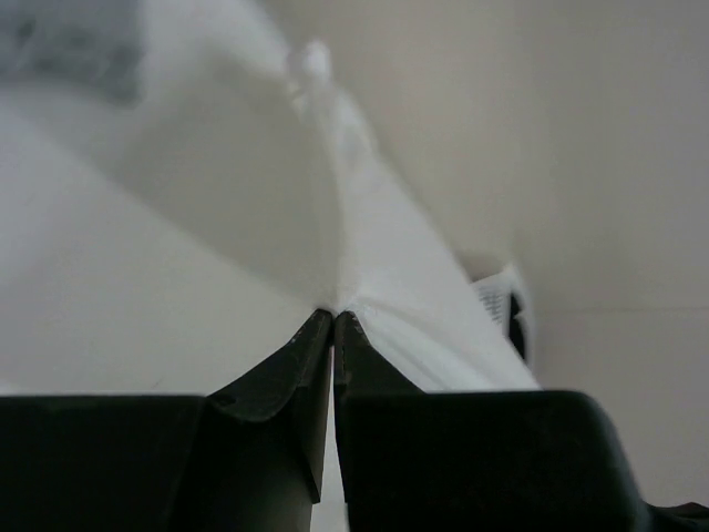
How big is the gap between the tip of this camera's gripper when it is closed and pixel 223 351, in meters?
0.239

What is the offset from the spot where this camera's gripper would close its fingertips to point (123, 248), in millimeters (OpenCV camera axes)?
(-150, -33, 149)

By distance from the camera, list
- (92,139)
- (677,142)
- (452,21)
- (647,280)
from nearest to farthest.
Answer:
(92,139)
(452,21)
(677,142)
(647,280)

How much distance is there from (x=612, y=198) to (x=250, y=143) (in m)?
0.487

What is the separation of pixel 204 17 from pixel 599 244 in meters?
0.637

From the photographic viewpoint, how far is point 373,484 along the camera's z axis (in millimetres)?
30

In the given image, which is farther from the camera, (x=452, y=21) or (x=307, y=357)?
(x=452, y=21)

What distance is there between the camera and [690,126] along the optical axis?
1.505ft

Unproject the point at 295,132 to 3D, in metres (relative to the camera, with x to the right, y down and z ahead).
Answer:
(-0.053, -0.144, 0.446)

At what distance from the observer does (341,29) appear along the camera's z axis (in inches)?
17.72

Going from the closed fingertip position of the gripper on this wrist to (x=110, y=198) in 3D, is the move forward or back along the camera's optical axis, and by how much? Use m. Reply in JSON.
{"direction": "forward", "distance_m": 0.143}

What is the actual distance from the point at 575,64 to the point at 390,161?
0.839ft

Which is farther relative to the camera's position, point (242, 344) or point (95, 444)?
point (242, 344)

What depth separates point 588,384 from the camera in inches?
33.37

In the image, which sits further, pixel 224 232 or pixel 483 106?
pixel 483 106

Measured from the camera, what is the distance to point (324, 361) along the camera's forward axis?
11.3 centimetres

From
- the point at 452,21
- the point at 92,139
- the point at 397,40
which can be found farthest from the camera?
the point at 397,40

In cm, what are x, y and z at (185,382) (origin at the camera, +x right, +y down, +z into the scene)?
(-12.4, 8.5, 33.2)

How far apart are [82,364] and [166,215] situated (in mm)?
120

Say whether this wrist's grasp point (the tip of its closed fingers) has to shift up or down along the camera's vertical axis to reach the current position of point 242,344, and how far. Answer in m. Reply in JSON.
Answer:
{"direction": "down", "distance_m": 0.046}

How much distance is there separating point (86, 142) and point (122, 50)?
64 millimetres

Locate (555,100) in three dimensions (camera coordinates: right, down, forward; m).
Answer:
(0.229, -0.188, 0.468)

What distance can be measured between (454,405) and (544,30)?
1.565 ft

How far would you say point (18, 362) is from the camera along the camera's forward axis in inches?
9.55

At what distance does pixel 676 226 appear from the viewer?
604 millimetres

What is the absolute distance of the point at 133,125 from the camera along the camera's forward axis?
309 millimetres

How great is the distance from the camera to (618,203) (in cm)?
58.7
